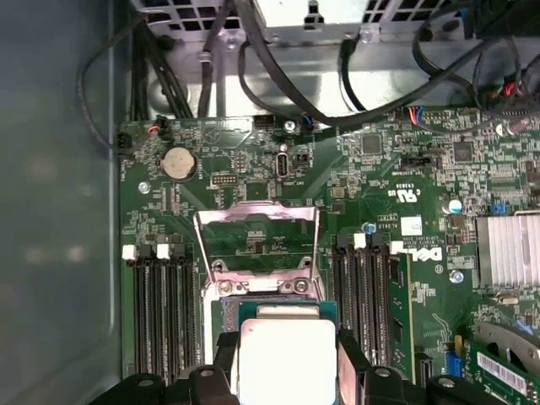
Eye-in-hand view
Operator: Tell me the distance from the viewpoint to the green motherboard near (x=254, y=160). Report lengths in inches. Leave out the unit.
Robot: 8.4
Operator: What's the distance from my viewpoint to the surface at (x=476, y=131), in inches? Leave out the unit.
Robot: 8.4
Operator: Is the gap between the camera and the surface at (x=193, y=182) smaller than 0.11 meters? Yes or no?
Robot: No.
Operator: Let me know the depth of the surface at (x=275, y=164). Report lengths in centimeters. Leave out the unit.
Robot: 21.3
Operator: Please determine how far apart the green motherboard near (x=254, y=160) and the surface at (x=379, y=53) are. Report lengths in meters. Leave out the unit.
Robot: 0.116
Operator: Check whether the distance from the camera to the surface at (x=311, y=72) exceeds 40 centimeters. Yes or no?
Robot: No.
